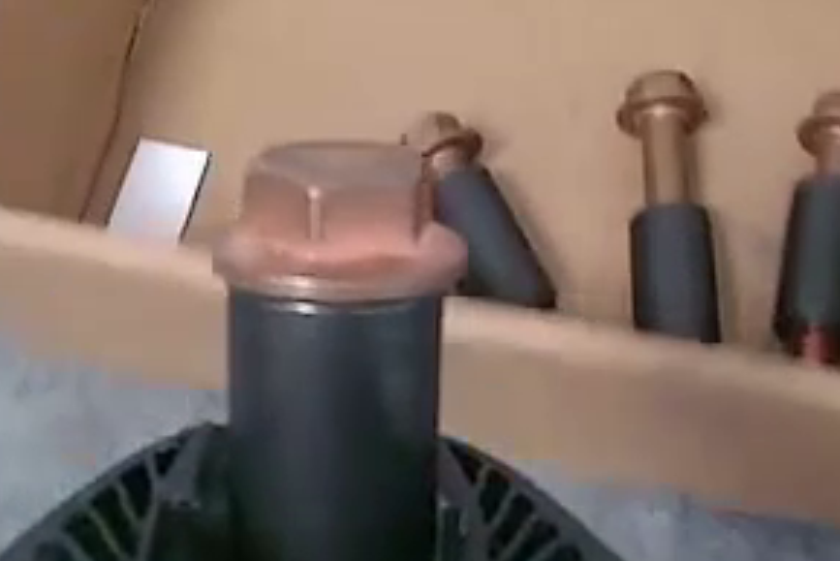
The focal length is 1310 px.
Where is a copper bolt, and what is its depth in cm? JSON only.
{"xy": [661, 111], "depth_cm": 29.4}
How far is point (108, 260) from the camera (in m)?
0.231
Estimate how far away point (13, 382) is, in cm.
29.5
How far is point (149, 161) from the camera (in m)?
0.314
